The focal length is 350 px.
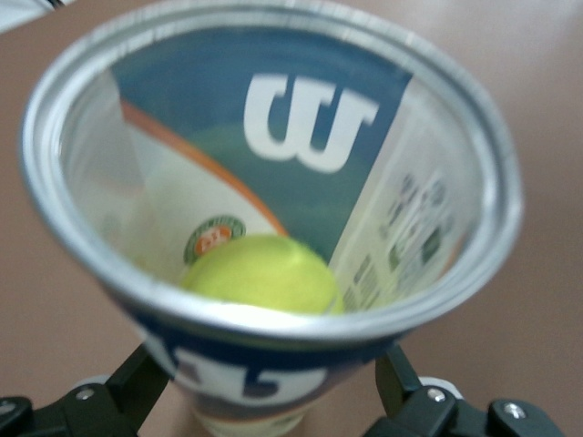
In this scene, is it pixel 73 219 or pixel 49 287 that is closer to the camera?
pixel 73 219

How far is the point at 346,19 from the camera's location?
4.28 inches

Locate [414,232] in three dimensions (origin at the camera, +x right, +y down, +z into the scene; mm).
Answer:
(38, 3, 111)

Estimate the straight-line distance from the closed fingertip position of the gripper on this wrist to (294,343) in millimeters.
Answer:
110

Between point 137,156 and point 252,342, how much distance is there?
0.080 meters

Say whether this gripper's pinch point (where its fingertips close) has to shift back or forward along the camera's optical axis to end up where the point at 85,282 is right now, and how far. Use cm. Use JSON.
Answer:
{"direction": "forward", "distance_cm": 7.7}

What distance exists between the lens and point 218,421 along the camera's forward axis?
145mm

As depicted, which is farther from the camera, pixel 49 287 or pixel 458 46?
pixel 458 46

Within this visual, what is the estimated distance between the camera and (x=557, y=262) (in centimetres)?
30.3

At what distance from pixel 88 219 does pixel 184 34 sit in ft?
0.204

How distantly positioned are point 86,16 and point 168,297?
20.27 inches

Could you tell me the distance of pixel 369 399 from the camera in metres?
0.220

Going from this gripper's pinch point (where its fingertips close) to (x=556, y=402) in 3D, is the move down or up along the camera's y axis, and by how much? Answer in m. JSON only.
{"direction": "down", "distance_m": 0.058}

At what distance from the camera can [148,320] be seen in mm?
64

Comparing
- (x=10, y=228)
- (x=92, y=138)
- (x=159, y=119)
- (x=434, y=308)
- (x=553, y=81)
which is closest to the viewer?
(x=434, y=308)

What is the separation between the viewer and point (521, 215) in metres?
0.330

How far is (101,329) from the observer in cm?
22.5

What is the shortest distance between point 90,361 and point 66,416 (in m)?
0.137

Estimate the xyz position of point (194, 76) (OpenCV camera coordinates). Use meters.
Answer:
(-0.033, -0.048, 0.115)

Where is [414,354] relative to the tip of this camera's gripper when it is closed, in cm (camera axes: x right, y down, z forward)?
(9.3, 2.9, 7.8)

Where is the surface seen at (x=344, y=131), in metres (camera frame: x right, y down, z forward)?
(0.018, -0.033, 0.128)

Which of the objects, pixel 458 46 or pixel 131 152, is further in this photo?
pixel 458 46

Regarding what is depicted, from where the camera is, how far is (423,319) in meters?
0.068

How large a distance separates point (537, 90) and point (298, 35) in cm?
48.8

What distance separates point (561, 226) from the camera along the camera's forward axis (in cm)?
32.8

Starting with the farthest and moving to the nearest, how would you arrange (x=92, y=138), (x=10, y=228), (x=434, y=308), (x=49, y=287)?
(x=10, y=228), (x=49, y=287), (x=92, y=138), (x=434, y=308)

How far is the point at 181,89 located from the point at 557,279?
32.5 centimetres
